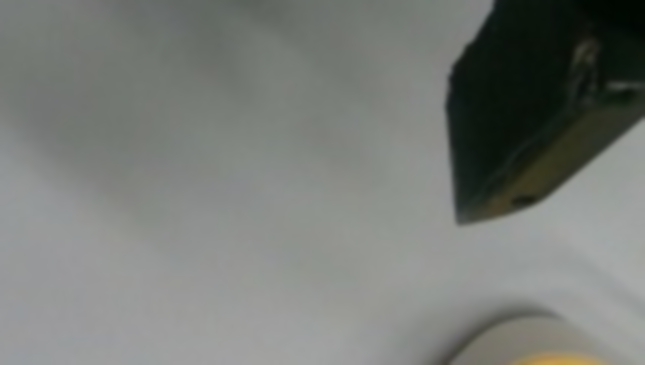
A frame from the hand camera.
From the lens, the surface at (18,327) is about 198 mm away.
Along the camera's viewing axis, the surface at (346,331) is 201 mm out.
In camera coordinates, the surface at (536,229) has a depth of 189 mm.
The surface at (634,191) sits 185 mm from the camera.
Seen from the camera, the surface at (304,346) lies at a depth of 203 mm.
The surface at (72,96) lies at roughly 170 mm from the camera.
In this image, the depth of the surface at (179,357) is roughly 204 mm.
